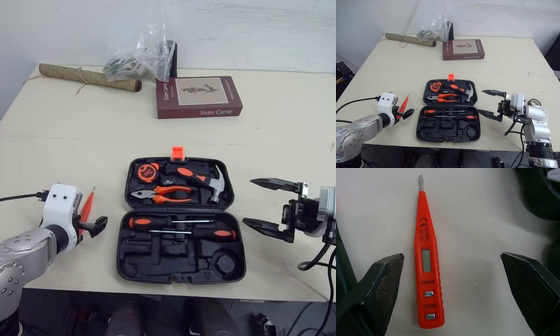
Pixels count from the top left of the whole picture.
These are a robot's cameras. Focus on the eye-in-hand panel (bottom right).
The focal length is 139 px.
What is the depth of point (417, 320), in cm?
9.3
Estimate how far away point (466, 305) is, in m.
0.098
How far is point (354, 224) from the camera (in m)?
0.111
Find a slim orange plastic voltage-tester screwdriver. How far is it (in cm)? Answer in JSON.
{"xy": [428, 269], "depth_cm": 10.0}
